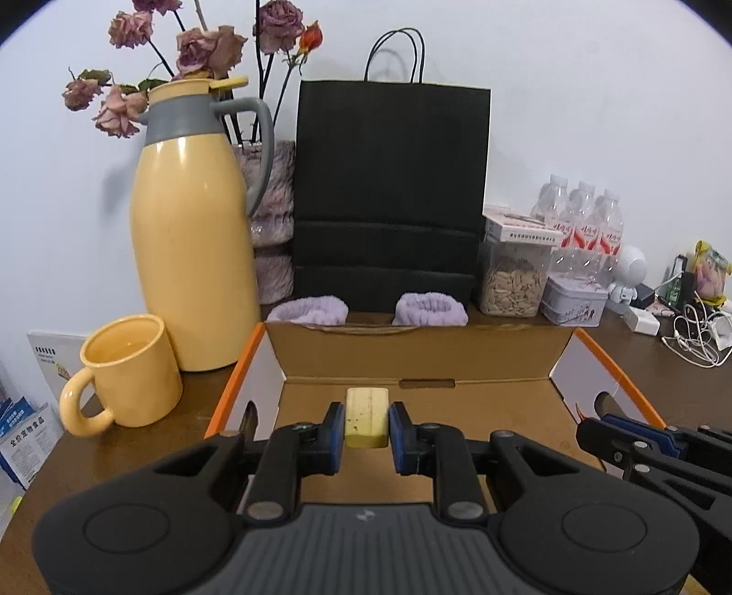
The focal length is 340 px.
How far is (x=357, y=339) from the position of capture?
31.9 centimetres

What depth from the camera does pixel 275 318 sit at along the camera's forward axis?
0.365 meters

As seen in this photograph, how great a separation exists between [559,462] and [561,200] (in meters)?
0.547

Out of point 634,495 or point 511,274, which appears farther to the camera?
point 511,274

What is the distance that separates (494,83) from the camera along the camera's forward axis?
0.414m

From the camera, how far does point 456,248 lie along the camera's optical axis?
17.57 inches

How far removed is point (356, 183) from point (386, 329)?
0.218m

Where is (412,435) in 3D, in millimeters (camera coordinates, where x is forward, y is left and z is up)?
(109, -15, -35)

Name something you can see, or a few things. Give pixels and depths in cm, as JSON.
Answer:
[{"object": "open cardboard box", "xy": [412, 353], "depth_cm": 32.9}, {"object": "yellow mug", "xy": [126, 370], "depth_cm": 24.0}, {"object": "seed jar", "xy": [514, 275], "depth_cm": 45.6}, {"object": "pale yellow rectangular block", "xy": [367, 415], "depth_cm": 13.9}, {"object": "yellow thermos jug", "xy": [191, 246], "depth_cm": 29.0}, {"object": "black paper bag", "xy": [388, 192], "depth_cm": 41.9}]

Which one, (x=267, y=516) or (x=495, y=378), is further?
(x=495, y=378)

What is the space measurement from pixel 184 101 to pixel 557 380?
0.488 metres

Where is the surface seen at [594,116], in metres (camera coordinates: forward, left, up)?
(0.416, -0.409, 0.384)

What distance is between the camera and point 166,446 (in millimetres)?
255

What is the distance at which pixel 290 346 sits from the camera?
1.047 ft

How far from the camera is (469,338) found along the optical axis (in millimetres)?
321

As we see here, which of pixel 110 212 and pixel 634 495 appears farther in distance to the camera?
pixel 110 212

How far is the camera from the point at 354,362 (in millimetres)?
332

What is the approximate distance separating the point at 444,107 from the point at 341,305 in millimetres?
289
